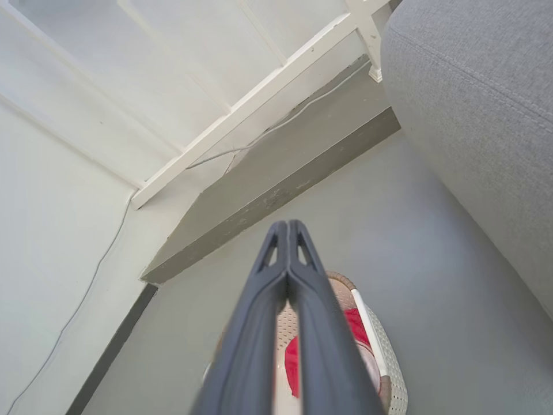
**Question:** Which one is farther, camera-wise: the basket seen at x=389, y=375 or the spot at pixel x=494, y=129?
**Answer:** The basket seen at x=389, y=375 is deeper.

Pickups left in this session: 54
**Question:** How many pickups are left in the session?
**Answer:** 54 pickups

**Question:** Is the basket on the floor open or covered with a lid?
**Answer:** The basket is open at the top.

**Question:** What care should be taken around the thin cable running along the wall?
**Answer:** Avoid snagging or pulling it.

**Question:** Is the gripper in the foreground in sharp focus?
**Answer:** No, the gripper looks blurry, especially toward the bottom of the photo.

